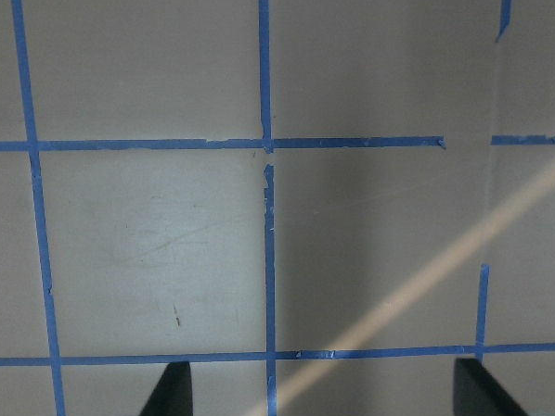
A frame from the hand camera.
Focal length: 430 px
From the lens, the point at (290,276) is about 47 centimetres away.
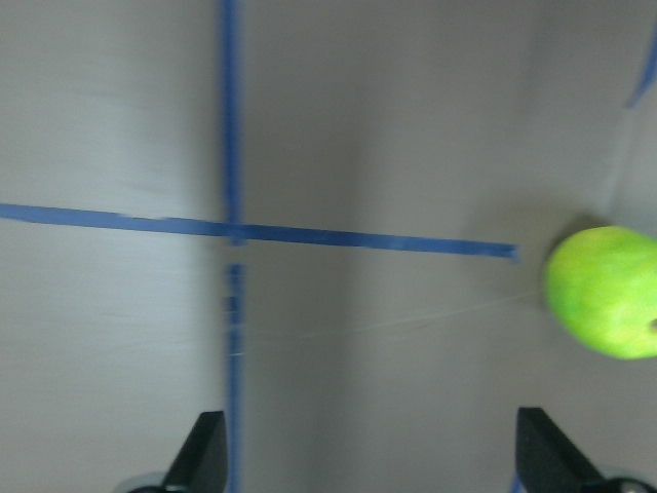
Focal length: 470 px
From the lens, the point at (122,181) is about 30 centimetres away.
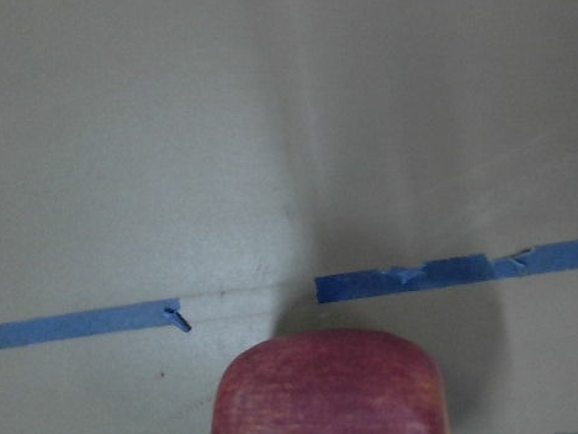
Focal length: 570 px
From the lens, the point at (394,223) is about 19 centimetres away.
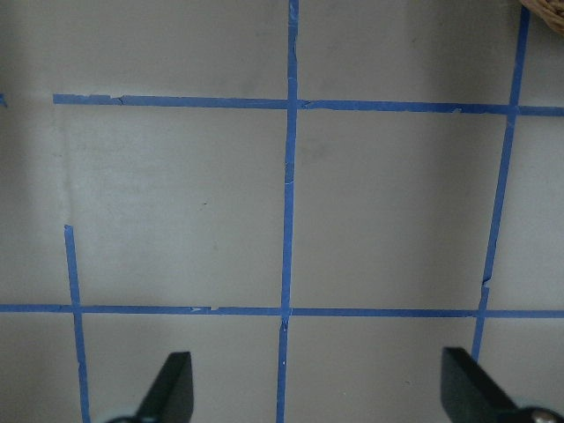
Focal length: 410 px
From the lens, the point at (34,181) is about 44 centimetres away.
